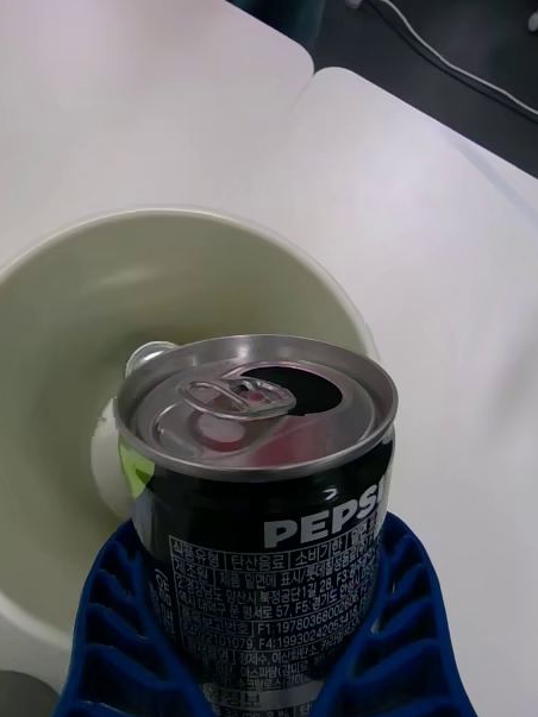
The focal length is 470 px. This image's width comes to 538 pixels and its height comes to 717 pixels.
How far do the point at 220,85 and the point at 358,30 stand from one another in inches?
62.15

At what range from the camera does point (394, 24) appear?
1.802 meters

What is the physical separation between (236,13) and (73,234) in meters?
0.512

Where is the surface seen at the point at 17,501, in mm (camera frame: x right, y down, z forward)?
(-134, 76, 245)

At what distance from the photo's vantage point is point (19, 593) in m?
0.188

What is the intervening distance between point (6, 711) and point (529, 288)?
2.094 ft

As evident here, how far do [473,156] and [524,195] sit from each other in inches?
3.15

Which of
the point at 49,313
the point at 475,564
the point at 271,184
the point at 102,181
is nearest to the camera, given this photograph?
the point at 49,313

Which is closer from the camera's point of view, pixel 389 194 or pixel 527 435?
pixel 527 435

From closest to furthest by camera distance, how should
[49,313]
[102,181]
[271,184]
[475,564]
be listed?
[49,313], [475,564], [102,181], [271,184]

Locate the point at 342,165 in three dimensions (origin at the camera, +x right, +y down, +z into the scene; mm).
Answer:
(85, -225, 546)

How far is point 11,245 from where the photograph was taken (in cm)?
44.5

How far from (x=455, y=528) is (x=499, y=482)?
0.224ft

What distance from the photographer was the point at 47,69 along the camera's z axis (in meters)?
0.506

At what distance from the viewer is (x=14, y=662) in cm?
36.0

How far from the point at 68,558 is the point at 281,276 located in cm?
19.8

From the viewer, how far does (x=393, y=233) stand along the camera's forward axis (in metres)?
0.530

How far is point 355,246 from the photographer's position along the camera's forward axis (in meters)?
0.517

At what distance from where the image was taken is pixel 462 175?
0.572 metres

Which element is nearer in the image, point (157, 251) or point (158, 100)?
point (157, 251)

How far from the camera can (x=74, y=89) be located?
506 millimetres

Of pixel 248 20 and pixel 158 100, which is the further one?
pixel 248 20

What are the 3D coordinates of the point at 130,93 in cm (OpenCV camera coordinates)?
(-15.4, -29.5, 51.8)
